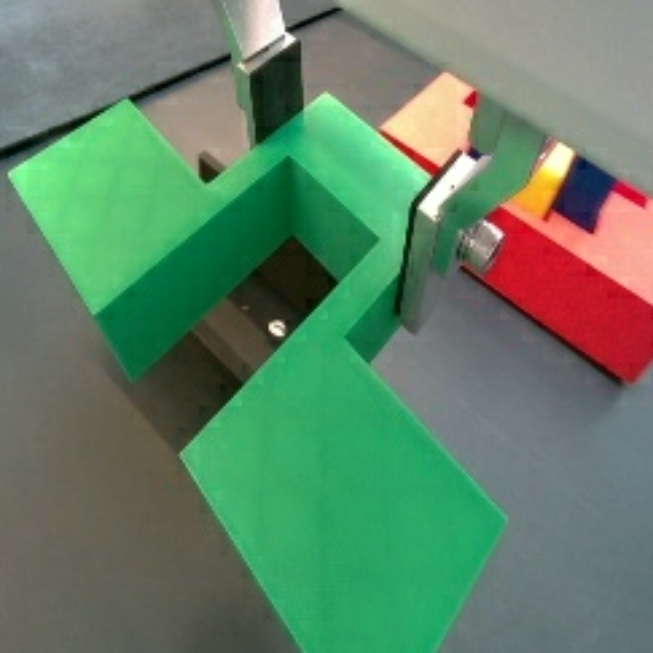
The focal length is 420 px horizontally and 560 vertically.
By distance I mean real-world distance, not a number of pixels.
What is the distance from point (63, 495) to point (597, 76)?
9.50 inches

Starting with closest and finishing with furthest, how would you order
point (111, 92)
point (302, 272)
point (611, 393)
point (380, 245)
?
1. point (380, 245)
2. point (302, 272)
3. point (611, 393)
4. point (111, 92)

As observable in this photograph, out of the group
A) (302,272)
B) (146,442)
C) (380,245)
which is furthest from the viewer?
(302,272)

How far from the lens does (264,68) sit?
139 mm

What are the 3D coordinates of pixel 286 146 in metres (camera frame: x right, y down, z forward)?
(-0.015, -0.049, 0.152)

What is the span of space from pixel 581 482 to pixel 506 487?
0.05 meters

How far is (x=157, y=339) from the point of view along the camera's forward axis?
0.15 m

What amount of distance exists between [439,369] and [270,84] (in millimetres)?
194

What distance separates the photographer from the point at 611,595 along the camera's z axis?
0.23 m

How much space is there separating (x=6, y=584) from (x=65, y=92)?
0.30 meters

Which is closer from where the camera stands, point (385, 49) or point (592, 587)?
point (592, 587)

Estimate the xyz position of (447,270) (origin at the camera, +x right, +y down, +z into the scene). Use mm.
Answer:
(34, -12, 119)

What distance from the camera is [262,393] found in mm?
110

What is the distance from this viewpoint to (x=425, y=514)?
98 millimetres

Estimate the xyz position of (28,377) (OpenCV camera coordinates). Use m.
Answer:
(-0.169, 0.022, 0.234)

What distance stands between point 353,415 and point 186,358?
177 millimetres

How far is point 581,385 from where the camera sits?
0.30m

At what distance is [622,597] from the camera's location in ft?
0.74

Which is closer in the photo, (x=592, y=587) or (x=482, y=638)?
(x=482, y=638)

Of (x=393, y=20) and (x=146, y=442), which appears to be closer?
(x=393, y=20)

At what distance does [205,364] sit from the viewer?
0.852 feet

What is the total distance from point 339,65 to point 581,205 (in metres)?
0.32

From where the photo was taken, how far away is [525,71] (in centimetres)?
6.5
